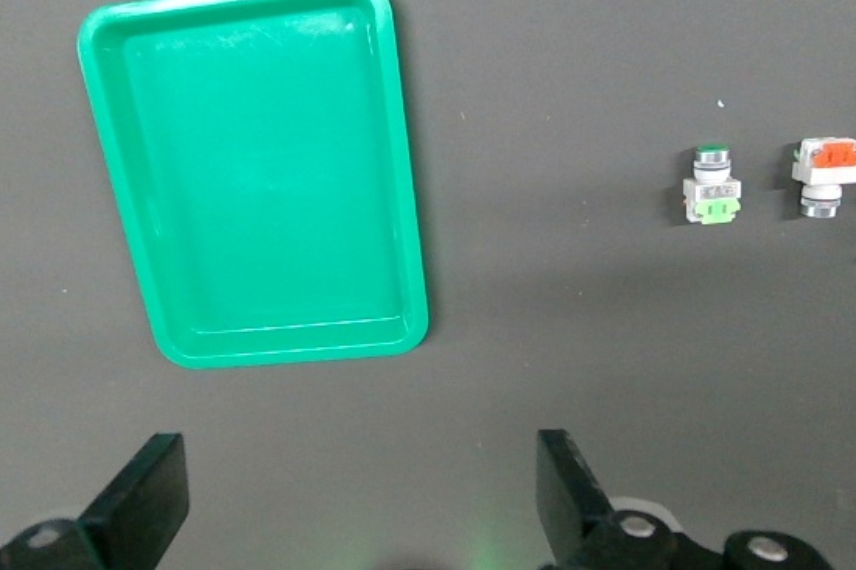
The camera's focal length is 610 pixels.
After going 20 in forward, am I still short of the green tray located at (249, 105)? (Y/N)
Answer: N
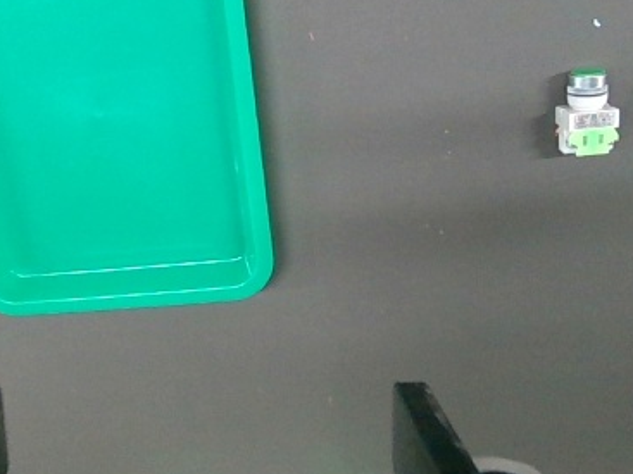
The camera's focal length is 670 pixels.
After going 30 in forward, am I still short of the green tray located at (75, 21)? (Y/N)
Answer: N
